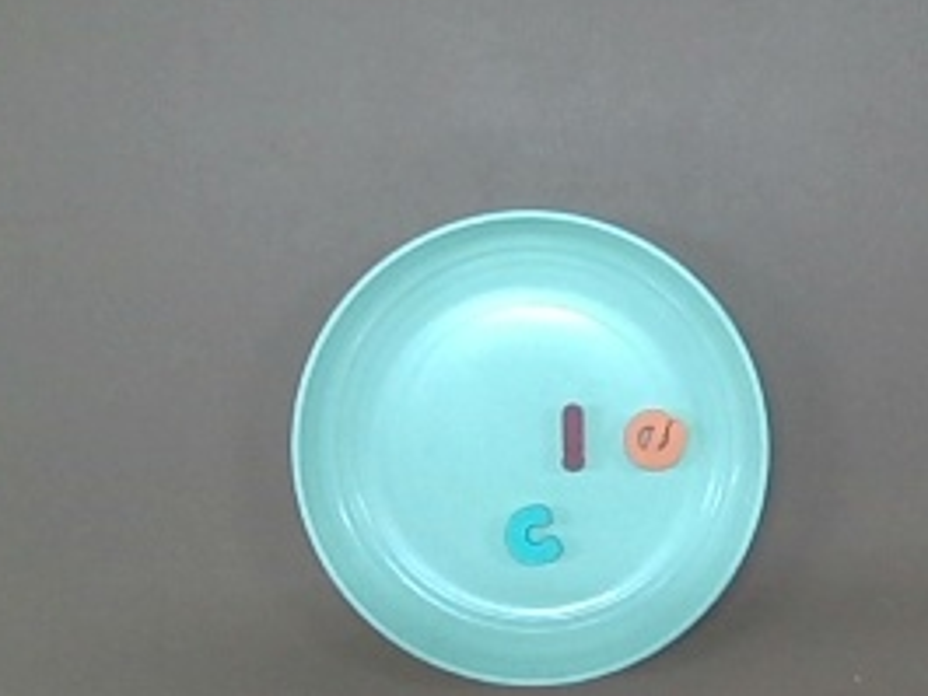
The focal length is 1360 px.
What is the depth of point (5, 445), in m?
0.59
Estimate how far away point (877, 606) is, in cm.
58.6
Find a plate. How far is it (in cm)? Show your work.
Position in the image: (534, 428)
Endpoints: (363, 280), (700, 617)
Apparent span = sqrt((700 - 363)**2 + (617 - 280)**2) = 477 px
Real span ~ 19.7 cm
Depth = focal length * real span / apparent span = 1360 * 19.7 / 477 = 56.2 cm
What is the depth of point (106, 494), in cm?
58.9
